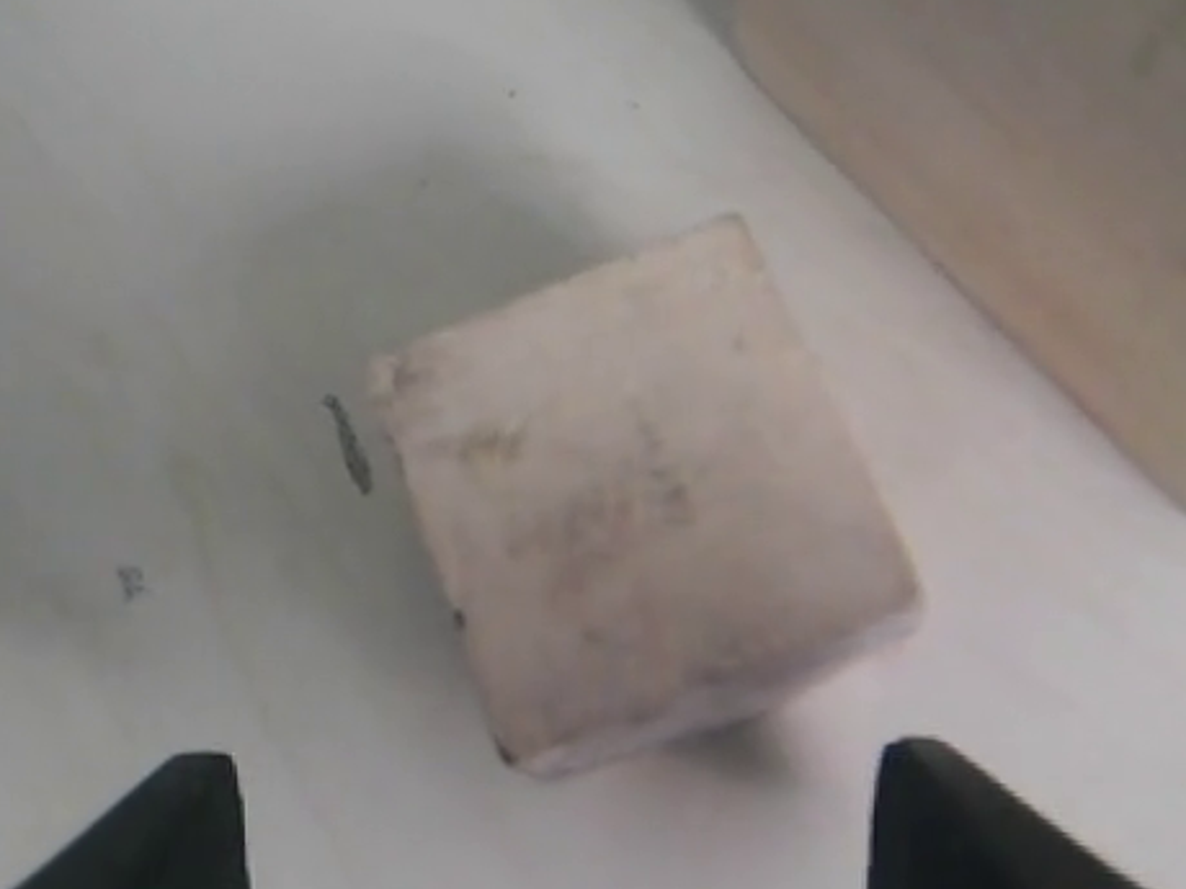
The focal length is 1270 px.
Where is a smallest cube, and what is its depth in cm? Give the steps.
Pixel: (663, 542)
Edges: (442, 584), (842, 425)
Size in the image = √((842 − 442)² + (584 − 425)²) = 430 px
Actual size ≈ 3.7 cm
Distance = focal length × actual size ÷ size in the image = 1270 × 3.7 ÷ 430 = 10.9 cm
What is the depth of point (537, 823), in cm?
14.4
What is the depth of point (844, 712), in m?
0.141
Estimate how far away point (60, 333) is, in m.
0.170
